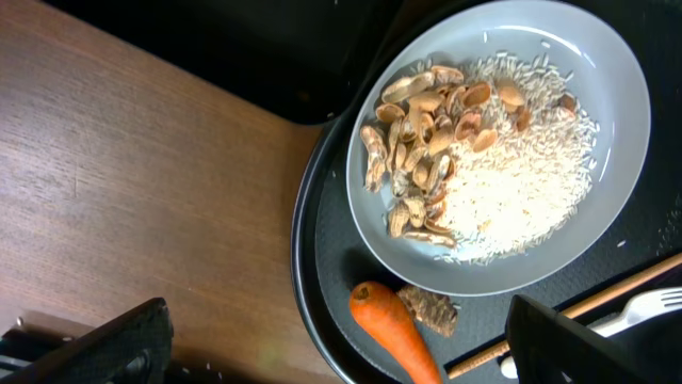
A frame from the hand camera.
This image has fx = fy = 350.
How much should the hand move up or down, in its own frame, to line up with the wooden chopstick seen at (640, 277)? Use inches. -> 4.1 inches down
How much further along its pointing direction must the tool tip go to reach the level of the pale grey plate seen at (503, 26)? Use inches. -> about 5.7 inches
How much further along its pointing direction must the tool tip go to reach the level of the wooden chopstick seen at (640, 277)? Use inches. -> about 5.6 inches
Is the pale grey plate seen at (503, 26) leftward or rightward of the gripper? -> right
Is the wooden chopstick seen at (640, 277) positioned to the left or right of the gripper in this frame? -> right
